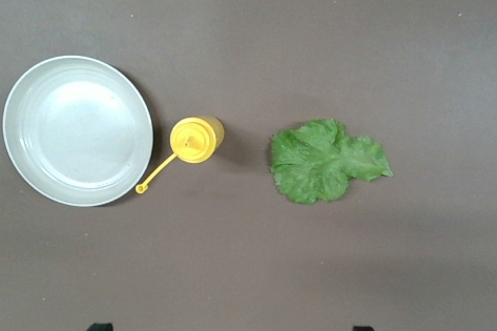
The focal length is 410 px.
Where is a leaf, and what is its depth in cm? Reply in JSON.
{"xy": [315, 159], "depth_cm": 55.6}
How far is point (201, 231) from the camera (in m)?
0.587
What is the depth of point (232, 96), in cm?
55.1
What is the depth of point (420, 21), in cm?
53.3
